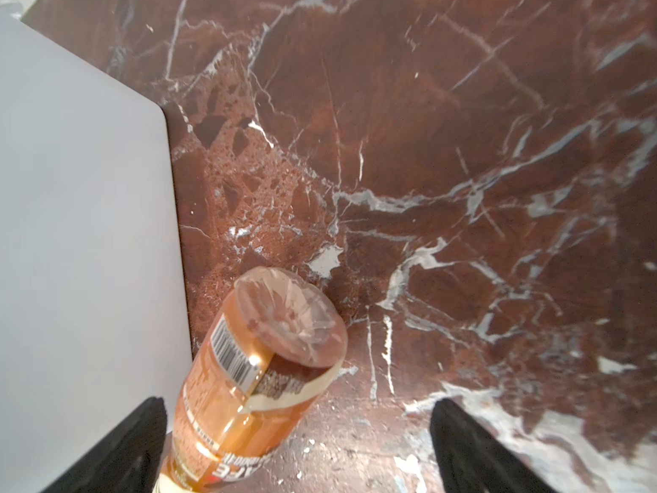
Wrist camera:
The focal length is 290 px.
**i need the depth for the surface at (243, 389)
Measure in mm. Reply in plain English.**
The camera is 105 millimeters from the surface at (243, 389).

**Range to the surface at (161, 256)? Measure in mm. Reply in plain English.**
Somewhere near 187 millimeters.

**How far away does the surface at (374, 83) sit from the point where this was shot? Measure in mm. Reply in plain English.**
Somewhere near 159 millimeters.

**What's the camera's distance to the surface at (297, 11)? Measure in mm. Reply in plain English.**
About 180 millimeters.

**If you measured straight from the surface at (243, 389) to the surface at (449, 268) with a ruler, what would you get? Measure in mm. Reply in plain English.**
About 102 millimeters apart.

**What depth would a depth sensor at the camera report for the surface at (361, 245)? Measure in mm. Reply in plain English.**
About 156 millimeters.

